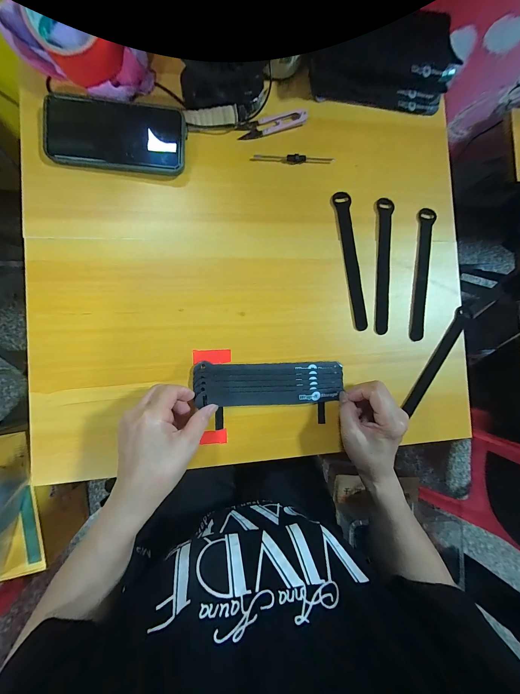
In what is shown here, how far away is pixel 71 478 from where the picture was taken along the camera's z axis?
0.993 feet

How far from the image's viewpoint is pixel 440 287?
0.368m

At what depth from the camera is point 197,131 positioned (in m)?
0.339

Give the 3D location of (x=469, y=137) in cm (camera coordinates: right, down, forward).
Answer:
(44.5, -44.3, 53.7)

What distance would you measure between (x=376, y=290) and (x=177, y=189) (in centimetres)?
31.1

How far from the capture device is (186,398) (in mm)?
304

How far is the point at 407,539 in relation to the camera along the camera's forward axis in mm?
318

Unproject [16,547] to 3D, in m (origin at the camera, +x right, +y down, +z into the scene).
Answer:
(-0.581, 0.477, 0.602)

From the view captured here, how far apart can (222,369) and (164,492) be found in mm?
147

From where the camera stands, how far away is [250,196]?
35.9 centimetres

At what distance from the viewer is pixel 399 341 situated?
0.366m

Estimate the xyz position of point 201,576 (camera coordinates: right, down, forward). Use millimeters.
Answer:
(-55, 212, 235)

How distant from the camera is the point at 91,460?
0.310 m

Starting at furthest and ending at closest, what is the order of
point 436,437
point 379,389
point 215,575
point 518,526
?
point 518,526 > point 436,437 > point 379,389 > point 215,575

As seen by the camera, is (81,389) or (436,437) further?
(436,437)

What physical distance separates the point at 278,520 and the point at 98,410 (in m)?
0.262

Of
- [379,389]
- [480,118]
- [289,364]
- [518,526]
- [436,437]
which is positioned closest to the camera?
[379,389]

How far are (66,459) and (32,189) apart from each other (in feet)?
1.086

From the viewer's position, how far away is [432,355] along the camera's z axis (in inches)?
14.67

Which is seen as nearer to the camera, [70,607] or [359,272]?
[70,607]

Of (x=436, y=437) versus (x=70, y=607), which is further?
(x=436, y=437)

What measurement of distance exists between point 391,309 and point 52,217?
1.534 feet

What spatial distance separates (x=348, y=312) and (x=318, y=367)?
90 millimetres
